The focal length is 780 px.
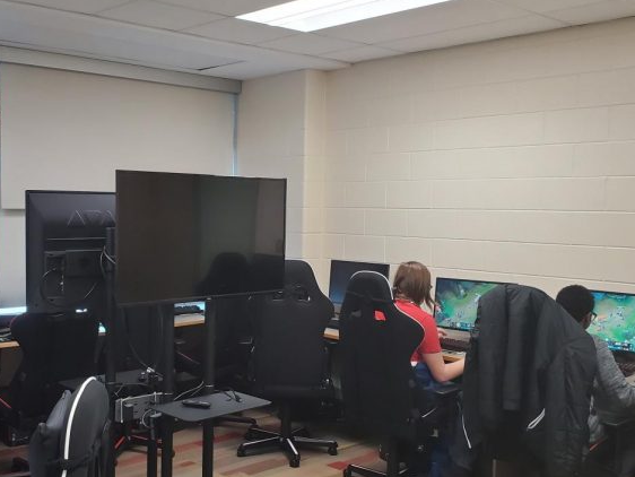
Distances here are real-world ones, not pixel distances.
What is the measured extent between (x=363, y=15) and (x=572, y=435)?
2.45 meters

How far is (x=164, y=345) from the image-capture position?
10.1 ft

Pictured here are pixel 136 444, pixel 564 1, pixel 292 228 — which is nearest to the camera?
pixel 564 1

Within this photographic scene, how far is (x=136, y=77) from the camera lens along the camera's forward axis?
5.78m

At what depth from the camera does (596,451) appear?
3.76 meters

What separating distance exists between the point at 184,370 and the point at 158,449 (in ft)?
3.86

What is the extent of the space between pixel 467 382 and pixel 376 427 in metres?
0.62

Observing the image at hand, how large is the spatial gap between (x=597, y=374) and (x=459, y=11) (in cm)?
200

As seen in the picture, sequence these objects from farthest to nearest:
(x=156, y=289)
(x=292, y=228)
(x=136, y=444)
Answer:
(x=292, y=228) → (x=136, y=444) → (x=156, y=289)

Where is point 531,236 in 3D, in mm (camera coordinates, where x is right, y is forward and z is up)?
(1272, 4822, 7)

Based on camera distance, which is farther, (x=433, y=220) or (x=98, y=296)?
(x=433, y=220)

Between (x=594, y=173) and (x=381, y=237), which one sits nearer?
(x=594, y=173)

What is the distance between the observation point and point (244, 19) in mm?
4400

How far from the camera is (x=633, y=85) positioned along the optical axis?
442 centimetres

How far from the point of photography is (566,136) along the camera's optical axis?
468 centimetres

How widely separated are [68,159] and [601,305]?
3.59 m

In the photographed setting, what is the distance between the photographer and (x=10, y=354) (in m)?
5.23

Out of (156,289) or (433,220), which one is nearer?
(156,289)

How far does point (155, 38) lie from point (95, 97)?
981 millimetres

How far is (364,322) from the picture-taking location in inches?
157

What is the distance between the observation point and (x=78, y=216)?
10.5 feet

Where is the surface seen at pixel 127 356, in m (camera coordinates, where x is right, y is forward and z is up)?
(-1.07, 4.33, -0.67)

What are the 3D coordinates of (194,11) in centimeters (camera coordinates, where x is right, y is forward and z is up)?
(-66, 420, 121)
